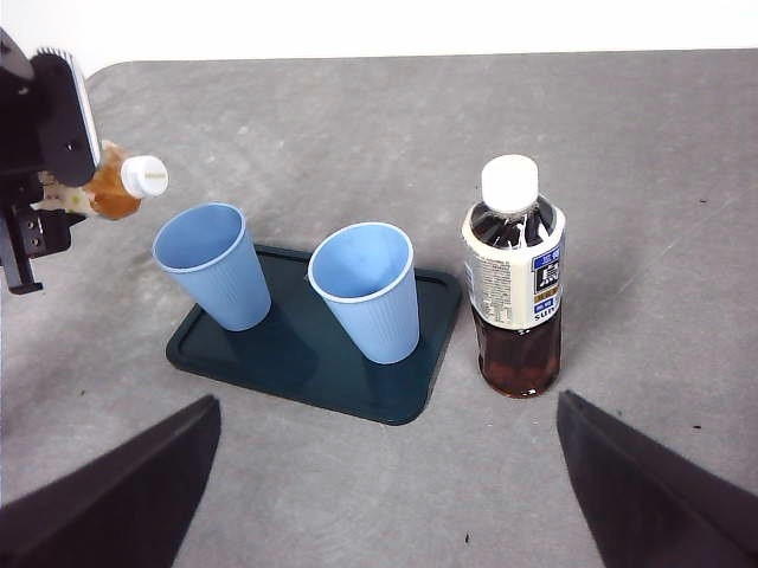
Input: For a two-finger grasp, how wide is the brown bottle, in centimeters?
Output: 5.8 centimeters
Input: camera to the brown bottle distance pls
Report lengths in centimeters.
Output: 31.7 centimeters
